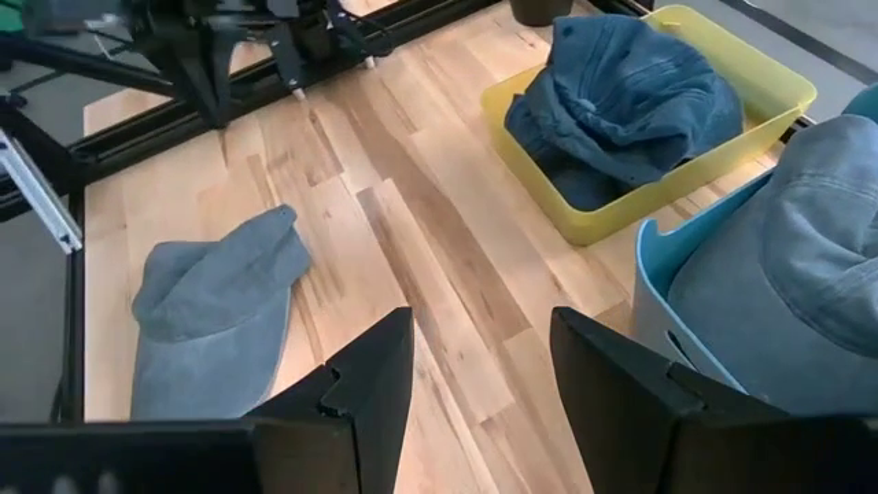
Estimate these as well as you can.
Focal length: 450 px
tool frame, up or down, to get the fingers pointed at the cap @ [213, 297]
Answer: down
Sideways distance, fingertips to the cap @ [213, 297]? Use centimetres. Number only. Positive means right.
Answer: -21
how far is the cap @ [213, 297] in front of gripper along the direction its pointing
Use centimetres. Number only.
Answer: 24
